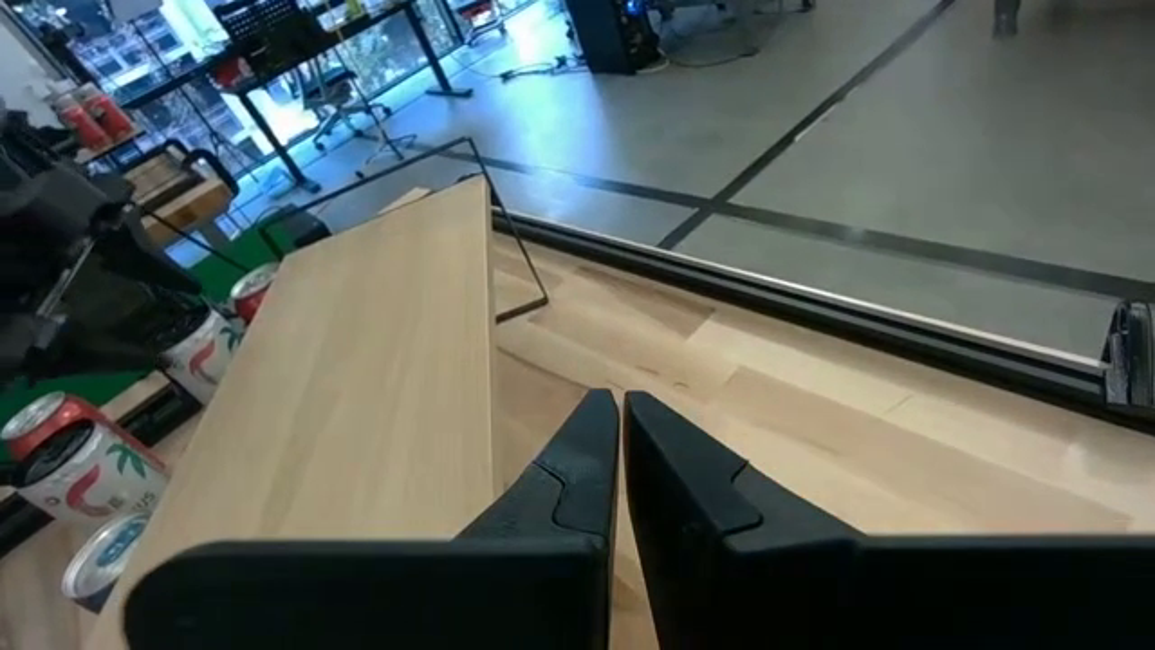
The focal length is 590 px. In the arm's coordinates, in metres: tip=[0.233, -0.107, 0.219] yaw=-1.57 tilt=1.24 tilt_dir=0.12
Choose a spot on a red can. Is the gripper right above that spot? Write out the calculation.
Red can: pixel (58, 407)
Spot straight below the gripper: below the image
Offset right in the image ≈ -0.379 m
Offset up in the image ≈ 0.167 m
Image right, in the arm's axes = (cos(yaw), sin(yaw)) = (cos(-1.57), sin(-1.57)) = (0.001, -1.000)
Image up, in the arm's axes = (-sin(yaw), cos(yaw)) = (1.000, 0.001)
Move = offset right × image right + offset up × image up = -0.379 × (0.001, -1.000) + 0.167 × (1.000, 0.001) = (0.167, 0.379) m
Target = tip + move = (0.233, -0.107) + (0.167, 0.379) = (0.400, 0.272) m
Length of the move = √(0.167² + 0.379²) = 0.414 m
Lined up (within 0.02 m)? 0.414 ≥ 0.02, so no
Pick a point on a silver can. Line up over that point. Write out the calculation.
Silver can: pixel (199, 358)
Spot straight below the gripper: below the image
Offset right in the image ≈ -0.331 m
Offset up in the image ≈ 0.225 m
Image right, in the arm's axes = (cos(yaw), sin(yaw)) = (cos(-1.57), sin(-1.57)) = (0.001, -1.000)
Image up, in the arm's axes = (-sin(yaw), cos(yaw)) = (1.000, 0.001)
Move = offset right × image right + offset up × image up = -0.331 × (0.001, -1.000) + 0.225 × (1.000, 0.001) = (0.225, 0.331) m
Target = tip + move = (0.233, -0.107) + (0.225, 0.331) = (0.458, 0.224) m
Length of the move = √(0.225² + 0.331²) = 0.400 m
Lined up before the move (within 0.02 m)? 0.400 ≥ 0.02, so no
